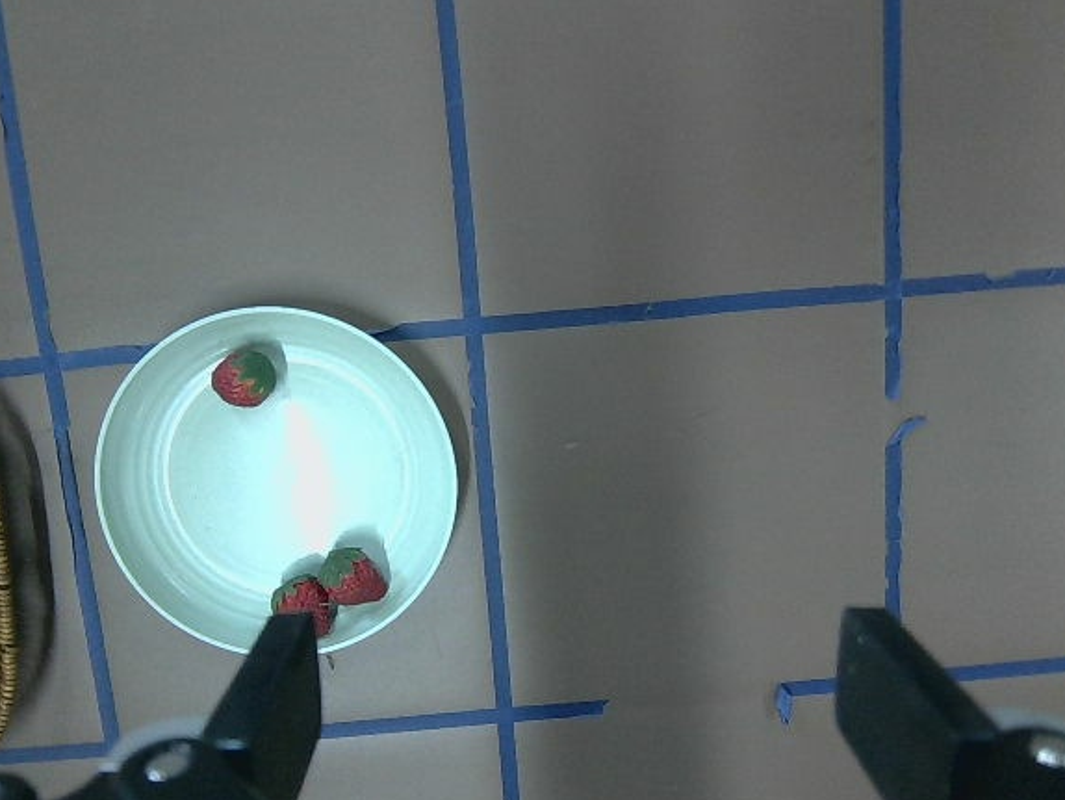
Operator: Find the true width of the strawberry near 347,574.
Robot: About 2.8 cm, judging by the image.
